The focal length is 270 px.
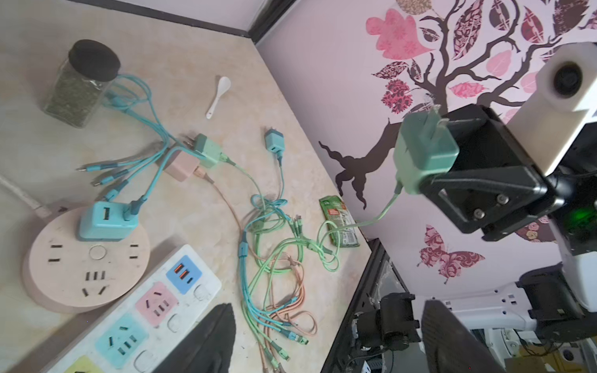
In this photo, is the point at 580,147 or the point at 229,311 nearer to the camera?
the point at 229,311

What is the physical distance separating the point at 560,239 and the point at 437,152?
250 mm

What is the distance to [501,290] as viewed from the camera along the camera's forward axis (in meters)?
0.450

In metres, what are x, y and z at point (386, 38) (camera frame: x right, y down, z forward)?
(0.239, -0.373, 0.666)

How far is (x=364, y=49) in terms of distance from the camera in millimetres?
701

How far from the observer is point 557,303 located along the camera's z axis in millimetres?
388

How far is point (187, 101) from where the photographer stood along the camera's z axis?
521mm

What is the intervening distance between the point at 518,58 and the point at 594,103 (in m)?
0.563

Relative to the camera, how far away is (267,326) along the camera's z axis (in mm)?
453

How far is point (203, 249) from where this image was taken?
43.1 cm

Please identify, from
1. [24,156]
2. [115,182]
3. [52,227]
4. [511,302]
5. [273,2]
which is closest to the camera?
[52,227]

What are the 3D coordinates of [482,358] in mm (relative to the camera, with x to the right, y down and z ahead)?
(46, 40, 65)

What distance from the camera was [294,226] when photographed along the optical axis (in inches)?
23.35

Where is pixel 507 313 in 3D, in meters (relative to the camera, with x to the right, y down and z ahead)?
(0.350, 0.197, 0.422)

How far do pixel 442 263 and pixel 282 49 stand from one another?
0.795m

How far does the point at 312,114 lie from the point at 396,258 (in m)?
0.517

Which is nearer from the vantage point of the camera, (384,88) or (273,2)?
(384,88)

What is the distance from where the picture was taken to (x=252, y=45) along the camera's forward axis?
0.774 meters

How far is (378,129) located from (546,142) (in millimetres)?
590

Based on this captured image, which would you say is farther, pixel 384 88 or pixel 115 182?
pixel 384 88

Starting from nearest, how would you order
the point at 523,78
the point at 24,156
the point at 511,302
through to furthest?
the point at 24,156
the point at 511,302
the point at 523,78

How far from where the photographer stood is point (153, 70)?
0.492 meters

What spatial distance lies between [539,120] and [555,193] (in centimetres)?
5.2
